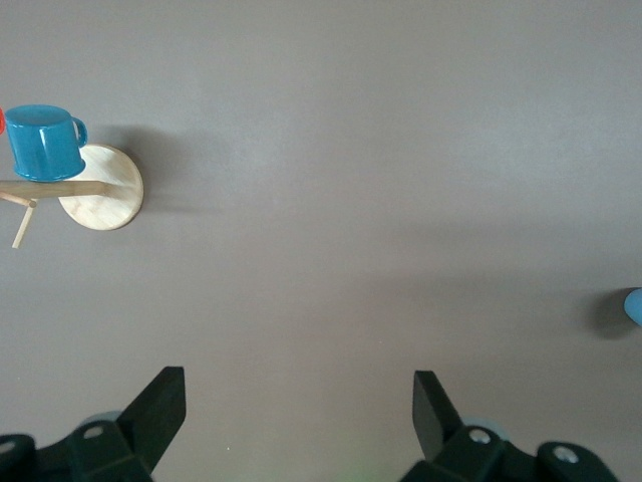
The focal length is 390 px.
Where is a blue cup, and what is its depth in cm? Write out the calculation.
Location: (45, 143)
Edge pixels: (42, 104), (54, 181)
Span in pixels = √((54 - 42)² + (181 - 104)²) = 78 px
Physical span ≈ 9.0 cm
Depth = focal length · physical span / span in pixels = 390 · 9.0 / 78 = 45.0 cm
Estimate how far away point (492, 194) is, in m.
0.598
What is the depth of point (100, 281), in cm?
62.8
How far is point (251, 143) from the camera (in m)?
0.589
